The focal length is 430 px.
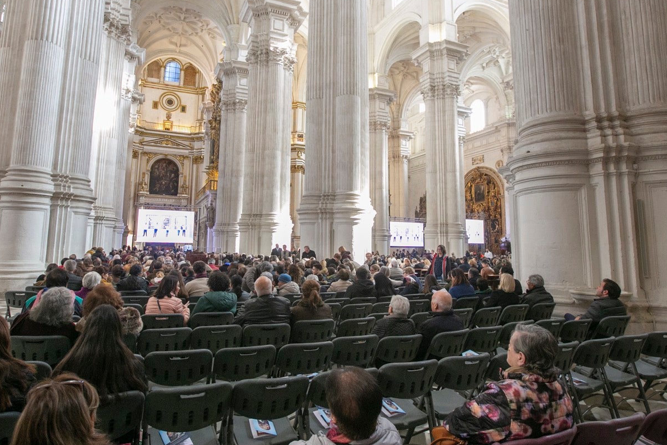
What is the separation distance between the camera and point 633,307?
5.40m

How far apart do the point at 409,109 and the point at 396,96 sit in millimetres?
8171

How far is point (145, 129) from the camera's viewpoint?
35553 mm

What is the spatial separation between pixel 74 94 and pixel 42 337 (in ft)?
26.6

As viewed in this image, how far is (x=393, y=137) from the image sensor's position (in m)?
30.8

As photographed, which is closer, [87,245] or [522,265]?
[522,265]

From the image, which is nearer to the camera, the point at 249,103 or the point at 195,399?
the point at 195,399

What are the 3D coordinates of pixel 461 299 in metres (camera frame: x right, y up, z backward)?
(1.70, -1.02, -5.84)

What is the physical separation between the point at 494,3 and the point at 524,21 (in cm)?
1780

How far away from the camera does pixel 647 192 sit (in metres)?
5.56

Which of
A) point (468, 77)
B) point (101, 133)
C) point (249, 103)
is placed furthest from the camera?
point (468, 77)

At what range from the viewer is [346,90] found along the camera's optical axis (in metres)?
11.6

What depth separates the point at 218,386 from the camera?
2229 mm

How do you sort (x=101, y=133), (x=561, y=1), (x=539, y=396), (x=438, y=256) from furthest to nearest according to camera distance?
(x=101, y=133)
(x=438, y=256)
(x=561, y=1)
(x=539, y=396)

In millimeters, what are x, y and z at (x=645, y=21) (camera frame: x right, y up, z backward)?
(4220, 2721, -5772)

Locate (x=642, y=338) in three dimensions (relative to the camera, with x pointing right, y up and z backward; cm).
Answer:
(248, -92, -356)

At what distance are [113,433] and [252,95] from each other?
17106 mm

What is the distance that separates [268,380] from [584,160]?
527cm

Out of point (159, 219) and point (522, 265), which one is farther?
point (159, 219)

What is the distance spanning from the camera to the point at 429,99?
65.4ft

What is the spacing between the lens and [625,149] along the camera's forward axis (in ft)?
18.2

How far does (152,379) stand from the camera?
2.90 metres

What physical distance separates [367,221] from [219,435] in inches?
355
